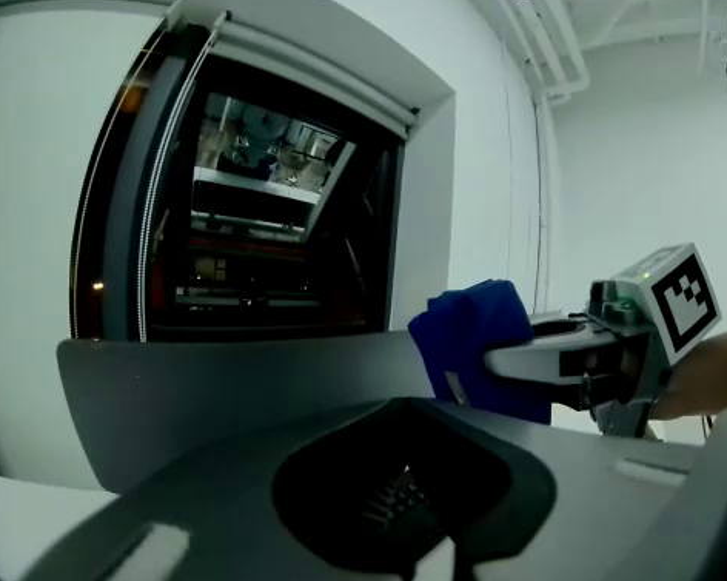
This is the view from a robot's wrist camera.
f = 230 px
Query: Which is further into the scene, the spot at 379,74 or the spot at 547,199?
Result: The spot at 547,199
Query: What depth does the camera see the spot at 499,325 at?
Result: Roughly 6.4 in
Query: Which is further into the scene, the spot at 458,318 or the spot at 425,261?
Result: The spot at 425,261
Query: How far is the spot at 379,74 located from the spot at 425,261?
Result: Roughly 25.3 in
Query: What's the range from the camera to the spot at 561,93?
Result: Roughly 41.4 in
Query: Let me know the depth of the spot at 213,399.
Result: Roughly 11.3 in
Query: I'd like to know the distance between the spot at 458,318 and the spot at 213,399.
Result: Roughly 13.0 in
Query: How far do you reckon the spot at 499,325 is from the spot at 561,93?
Result: Roughly 89.5 in
